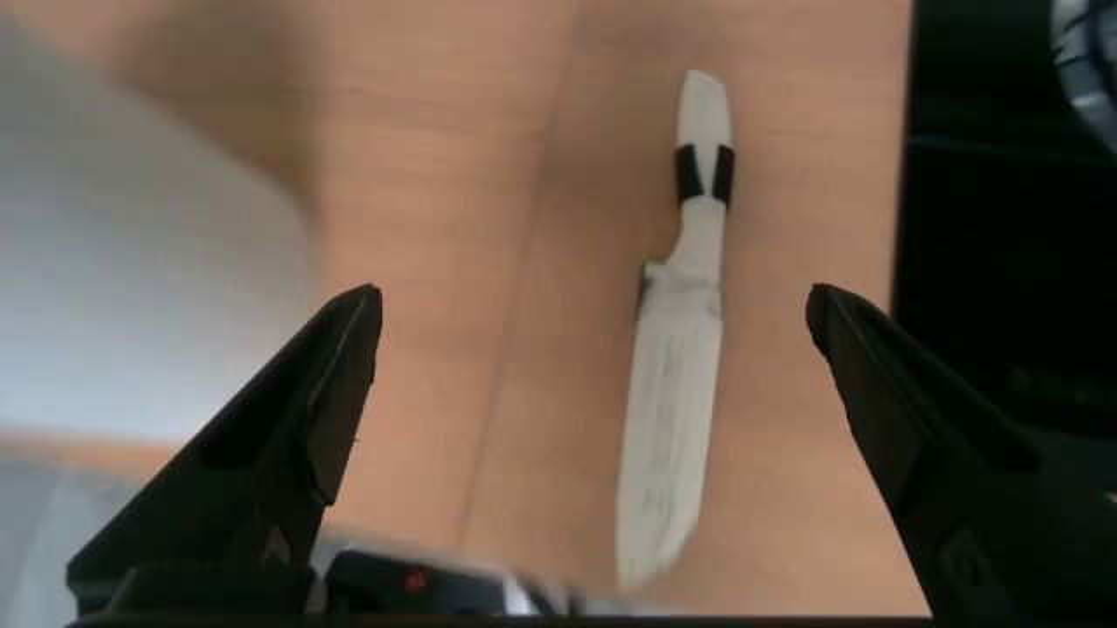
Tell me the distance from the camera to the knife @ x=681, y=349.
11.7 in

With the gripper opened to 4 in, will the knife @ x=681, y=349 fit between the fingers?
Yes

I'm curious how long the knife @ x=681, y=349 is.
11.3 in

